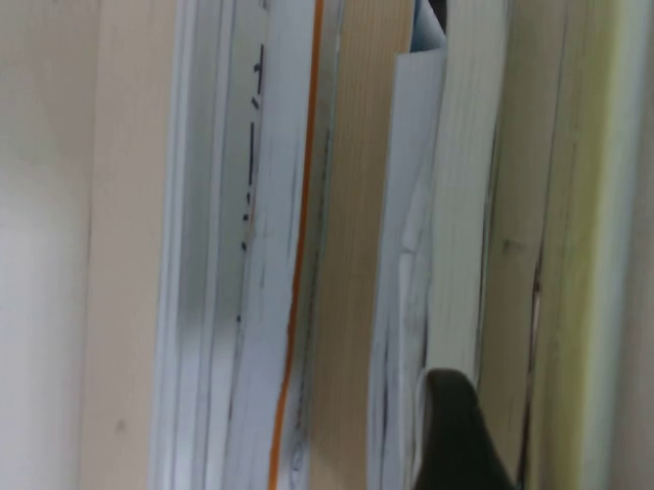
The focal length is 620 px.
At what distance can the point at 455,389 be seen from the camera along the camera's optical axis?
9.9 centimetres

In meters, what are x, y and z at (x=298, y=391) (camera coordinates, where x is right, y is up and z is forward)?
(-0.009, -0.044, 0.187)

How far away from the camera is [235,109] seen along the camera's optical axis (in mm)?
170

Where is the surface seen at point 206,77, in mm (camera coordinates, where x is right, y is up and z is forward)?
(-31, 43, 162)

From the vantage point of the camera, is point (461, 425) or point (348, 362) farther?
point (348, 362)

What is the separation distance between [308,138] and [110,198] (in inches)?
2.37

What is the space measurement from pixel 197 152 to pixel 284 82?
3.6 centimetres

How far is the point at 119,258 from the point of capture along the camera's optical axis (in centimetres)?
17.8

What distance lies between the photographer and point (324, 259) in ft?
0.636

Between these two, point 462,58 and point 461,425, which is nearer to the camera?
point 461,425

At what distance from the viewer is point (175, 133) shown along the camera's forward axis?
0.521ft

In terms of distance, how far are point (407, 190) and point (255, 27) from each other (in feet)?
0.204

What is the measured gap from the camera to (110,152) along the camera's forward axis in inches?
7.14

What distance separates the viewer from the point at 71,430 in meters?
0.180

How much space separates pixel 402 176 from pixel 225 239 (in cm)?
5.2

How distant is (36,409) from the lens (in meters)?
0.170

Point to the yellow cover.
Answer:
[593,257]

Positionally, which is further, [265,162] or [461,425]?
[265,162]
